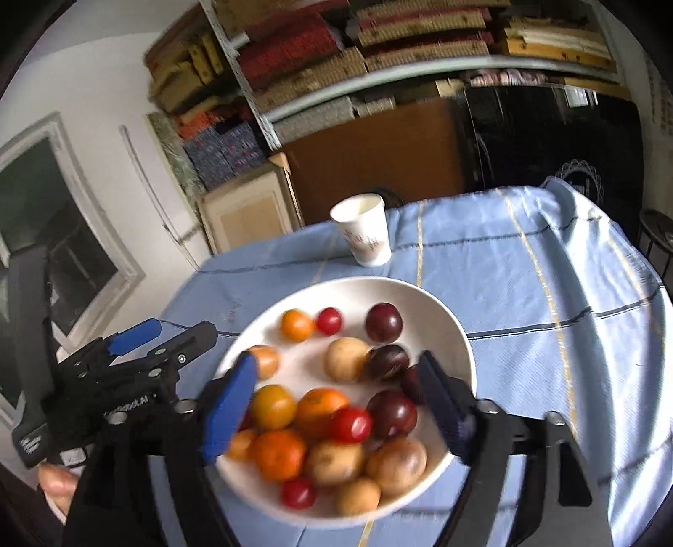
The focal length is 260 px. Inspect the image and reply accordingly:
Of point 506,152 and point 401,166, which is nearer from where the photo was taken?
point 506,152

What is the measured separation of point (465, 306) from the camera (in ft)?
0.852

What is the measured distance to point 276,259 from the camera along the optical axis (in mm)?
497

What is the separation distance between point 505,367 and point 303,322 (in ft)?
0.678

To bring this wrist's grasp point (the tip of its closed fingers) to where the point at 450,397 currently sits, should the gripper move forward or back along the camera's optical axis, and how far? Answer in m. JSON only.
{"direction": "back", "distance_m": 0.051}

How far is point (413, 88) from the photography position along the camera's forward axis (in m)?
0.874

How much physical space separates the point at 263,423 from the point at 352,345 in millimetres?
105

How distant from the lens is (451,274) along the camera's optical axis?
304 millimetres

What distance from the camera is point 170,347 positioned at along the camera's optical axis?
0.122 metres

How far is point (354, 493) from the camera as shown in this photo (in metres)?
0.120

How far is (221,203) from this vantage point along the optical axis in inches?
51.77

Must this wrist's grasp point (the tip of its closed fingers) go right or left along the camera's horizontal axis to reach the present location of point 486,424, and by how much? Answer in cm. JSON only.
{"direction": "right", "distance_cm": 4.4}

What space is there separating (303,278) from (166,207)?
4.347 feet

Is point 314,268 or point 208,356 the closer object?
point 208,356

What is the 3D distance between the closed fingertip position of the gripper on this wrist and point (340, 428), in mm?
63

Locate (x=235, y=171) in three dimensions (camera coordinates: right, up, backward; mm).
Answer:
(-601, 679, -1327)

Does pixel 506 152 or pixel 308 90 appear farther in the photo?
pixel 308 90

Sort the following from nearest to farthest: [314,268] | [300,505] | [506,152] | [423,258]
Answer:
[300,505]
[423,258]
[314,268]
[506,152]

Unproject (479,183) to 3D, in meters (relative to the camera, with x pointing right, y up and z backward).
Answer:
(0.624, 0.459, -0.961)

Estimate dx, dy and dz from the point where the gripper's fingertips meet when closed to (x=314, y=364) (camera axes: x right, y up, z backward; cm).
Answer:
(-2.6, -4.6, -14.0)

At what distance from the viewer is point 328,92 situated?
2.933ft

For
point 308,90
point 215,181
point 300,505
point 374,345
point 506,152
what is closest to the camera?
point 300,505

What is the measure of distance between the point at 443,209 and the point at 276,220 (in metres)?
1.025

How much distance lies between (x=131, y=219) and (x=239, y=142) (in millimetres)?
737

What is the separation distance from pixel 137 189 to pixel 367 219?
56.10 inches

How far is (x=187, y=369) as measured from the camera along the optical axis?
34.1 centimetres

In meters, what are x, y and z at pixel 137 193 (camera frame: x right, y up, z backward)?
(-1.107, 0.514, -1.043)
